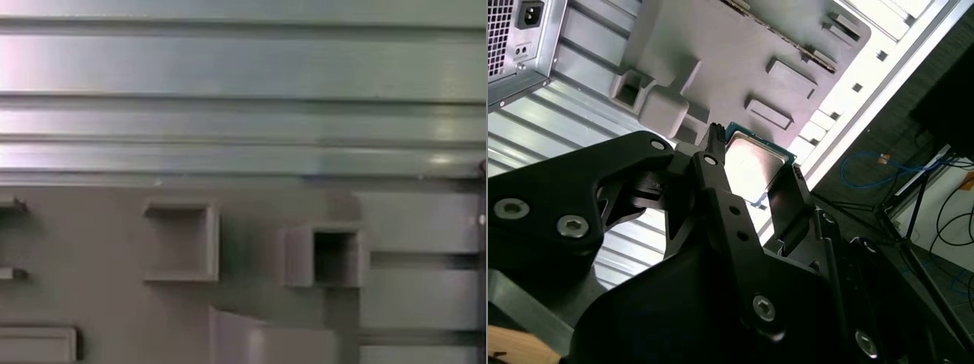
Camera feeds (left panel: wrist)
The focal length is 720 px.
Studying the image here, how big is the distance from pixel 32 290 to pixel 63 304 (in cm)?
1.7

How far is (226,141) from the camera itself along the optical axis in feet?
1.257

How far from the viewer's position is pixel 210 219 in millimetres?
331

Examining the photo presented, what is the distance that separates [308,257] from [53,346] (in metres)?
0.129

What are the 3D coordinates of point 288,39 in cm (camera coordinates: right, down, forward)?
(2.2, -7.4, 39.6)

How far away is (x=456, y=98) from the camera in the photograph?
408 mm

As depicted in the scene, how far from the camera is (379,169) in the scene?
1.299ft

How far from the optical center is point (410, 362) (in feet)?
1.267

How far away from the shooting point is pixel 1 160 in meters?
0.360

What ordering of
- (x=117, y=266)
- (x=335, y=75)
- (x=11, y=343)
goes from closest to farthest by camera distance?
(x=11, y=343) → (x=117, y=266) → (x=335, y=75)

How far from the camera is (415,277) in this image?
392 millimetres

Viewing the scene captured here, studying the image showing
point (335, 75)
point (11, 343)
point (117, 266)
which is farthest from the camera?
point (335, 75)

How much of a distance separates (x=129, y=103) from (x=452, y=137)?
169mm

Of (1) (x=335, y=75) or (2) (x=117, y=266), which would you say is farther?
(1) (x=335, y=75)

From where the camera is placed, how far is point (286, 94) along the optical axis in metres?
0.392

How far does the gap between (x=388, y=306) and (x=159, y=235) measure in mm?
125

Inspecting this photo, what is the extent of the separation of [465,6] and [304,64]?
3.58 inches

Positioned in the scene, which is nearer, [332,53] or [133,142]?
[133,142]

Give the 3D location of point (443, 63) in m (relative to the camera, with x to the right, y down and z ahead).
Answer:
(0.102, -0.061, 0.409)

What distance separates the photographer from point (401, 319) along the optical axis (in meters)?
0.388

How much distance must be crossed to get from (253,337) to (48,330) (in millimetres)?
147

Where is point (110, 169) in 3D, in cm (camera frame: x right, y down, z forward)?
(-6.9, -0.6, 37.0)

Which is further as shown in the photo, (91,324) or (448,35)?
(448,35)
